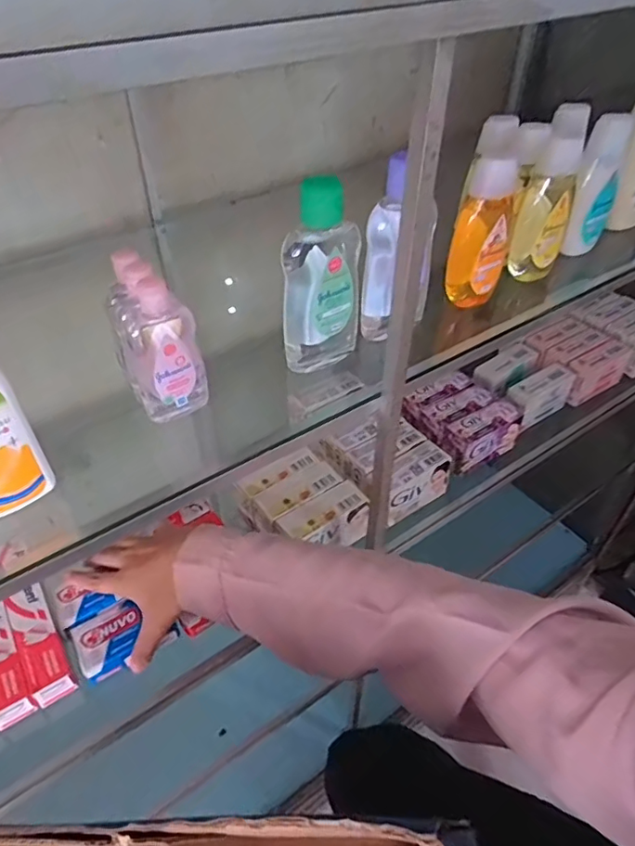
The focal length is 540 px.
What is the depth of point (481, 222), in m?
0.423
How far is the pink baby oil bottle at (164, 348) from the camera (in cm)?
34.5
